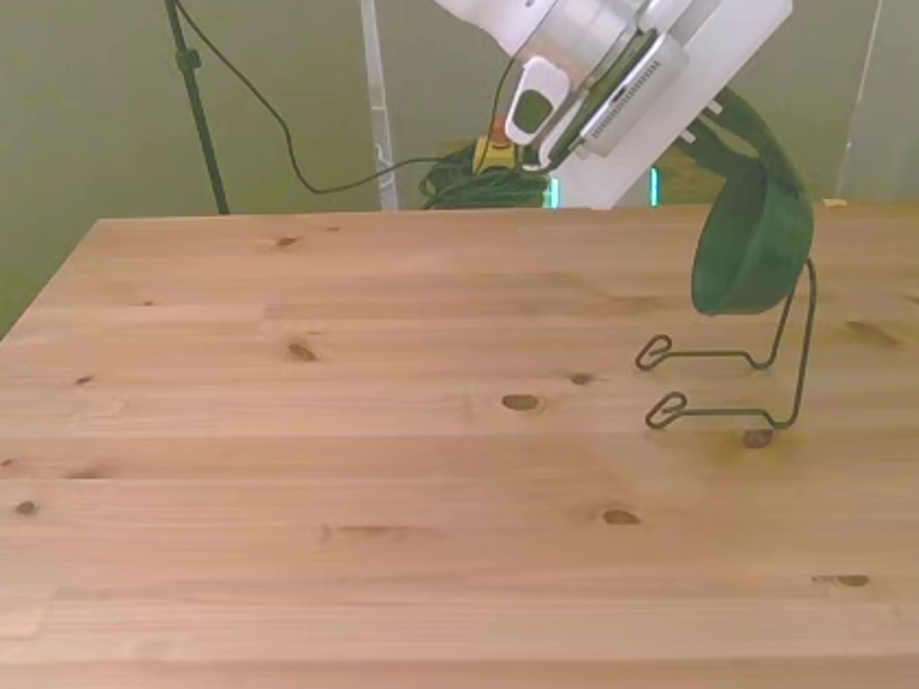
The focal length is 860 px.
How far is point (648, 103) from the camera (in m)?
0.58
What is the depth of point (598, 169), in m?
0.62
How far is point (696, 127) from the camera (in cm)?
59.4
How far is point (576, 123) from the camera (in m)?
0.60
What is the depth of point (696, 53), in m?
0.56
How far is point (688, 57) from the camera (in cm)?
56.2
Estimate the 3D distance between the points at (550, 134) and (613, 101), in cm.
4.8
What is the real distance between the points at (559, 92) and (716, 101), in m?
0.11
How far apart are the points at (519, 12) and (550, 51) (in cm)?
3.1
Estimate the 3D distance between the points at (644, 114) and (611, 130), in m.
0.03
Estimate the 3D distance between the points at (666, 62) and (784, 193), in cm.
13.0
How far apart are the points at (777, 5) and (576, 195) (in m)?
0.18
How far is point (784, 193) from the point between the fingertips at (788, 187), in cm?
1.2
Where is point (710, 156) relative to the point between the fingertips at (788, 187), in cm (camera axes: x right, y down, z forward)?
-6.0, -2.0, -1.3
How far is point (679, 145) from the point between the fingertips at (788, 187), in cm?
8.7
